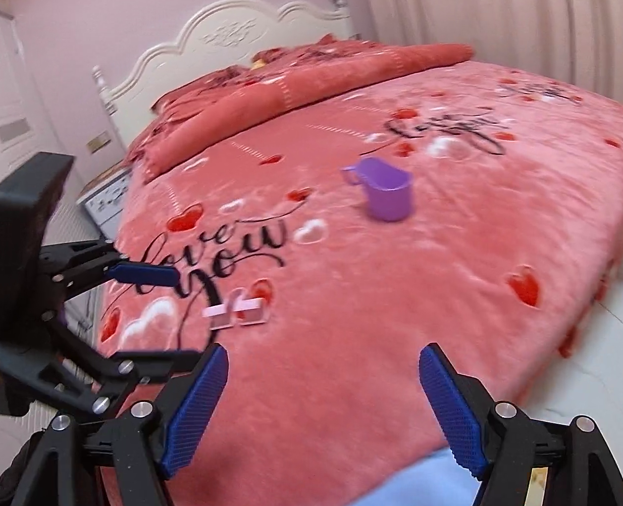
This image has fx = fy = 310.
If you measured from the camera, how much farther would the spot at pixel (164, 57) be than the pink bedspread at pixel (420, 280)?
=> 122.9 centimetres
How far from the camera would you say the light pink wrapper at pixel (253, 307) is?
=> 29.4 centimetres
Estimate the camera's range to the spot at pixel (249, 476).
=> 19.5 centimetres
Can you estimate how far the light pink wrapper at pixel (253, 307) is from the spot at pixel (249, 476)?
=> 16.0 centimetres
Along the viewing direction, how far away is the spot at pixel (517, 358)?
=> 23.2 centimetres
depth of the spot at pixel (484, 114)
=> 61.8 centimetres
